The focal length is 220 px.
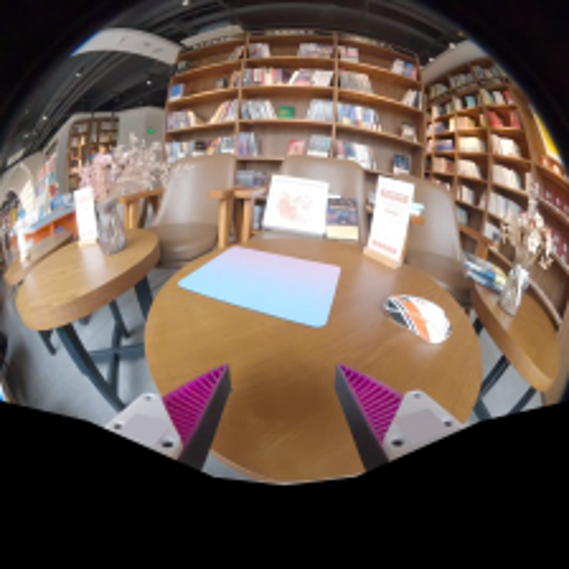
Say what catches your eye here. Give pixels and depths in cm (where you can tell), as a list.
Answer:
- main round table (255, 382): 21.8 cm
- light blue mat (262, 283): 39.6 cm
- upright picture book (298, 204): 102.8 cm
- white card (85, 217)
- white sign (389, 222): 49.2 cm

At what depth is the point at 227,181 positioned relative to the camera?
108.4 cm

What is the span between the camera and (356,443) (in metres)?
0.086

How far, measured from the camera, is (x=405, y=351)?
26.4 cm

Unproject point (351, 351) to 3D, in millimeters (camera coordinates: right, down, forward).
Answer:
(85, 87, 265)

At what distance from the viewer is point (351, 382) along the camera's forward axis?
123 millimetres

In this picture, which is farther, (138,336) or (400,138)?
(400,138)

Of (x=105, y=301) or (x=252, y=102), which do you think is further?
(x=252, y=102)

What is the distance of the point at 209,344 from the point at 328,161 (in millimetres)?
1111

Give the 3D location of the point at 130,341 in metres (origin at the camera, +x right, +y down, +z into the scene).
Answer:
(-0.755, 0.284, 0.869)

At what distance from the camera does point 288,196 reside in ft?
3.386

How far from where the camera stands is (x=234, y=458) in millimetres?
140

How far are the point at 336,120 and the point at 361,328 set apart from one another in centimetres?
193.6

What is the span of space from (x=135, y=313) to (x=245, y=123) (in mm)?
1784

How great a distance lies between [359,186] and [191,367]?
3.602ft

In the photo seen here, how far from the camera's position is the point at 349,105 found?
1.375 metres

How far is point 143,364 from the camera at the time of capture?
0.763 m

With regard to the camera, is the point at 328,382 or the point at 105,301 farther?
the point at 105,301
